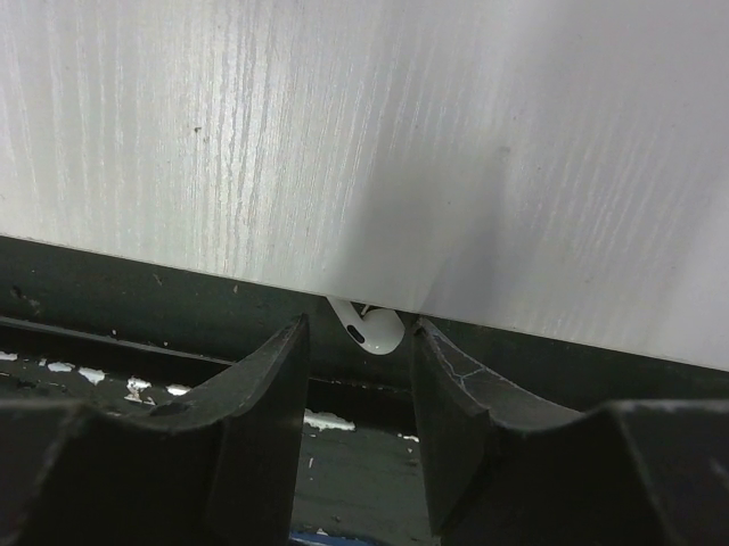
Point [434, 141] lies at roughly 11.9 centimeters from the camera.
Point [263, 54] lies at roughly 11.4 centimeters from the camera.
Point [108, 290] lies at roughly 16.3 centimeters from the camera.
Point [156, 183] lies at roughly 13.0 centimeters from the camera.
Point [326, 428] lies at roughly 15.9 centimeters from the camera.
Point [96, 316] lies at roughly 16.7 centimeters from the camera.
